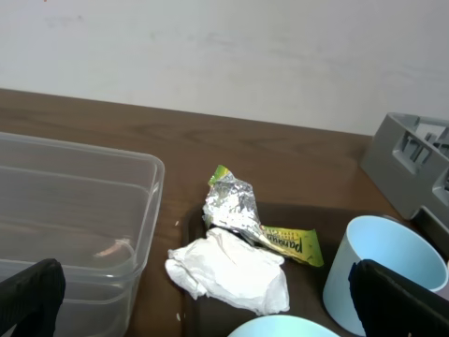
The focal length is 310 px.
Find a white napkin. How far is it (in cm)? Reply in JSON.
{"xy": [223, 270], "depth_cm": 27.5}
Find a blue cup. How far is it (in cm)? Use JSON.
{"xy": [379, 240], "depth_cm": 27.3}
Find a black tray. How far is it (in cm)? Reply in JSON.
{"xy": [212, 318], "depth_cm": 25.6}
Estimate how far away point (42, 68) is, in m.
0.554
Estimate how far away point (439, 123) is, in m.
0.520
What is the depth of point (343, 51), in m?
0.572
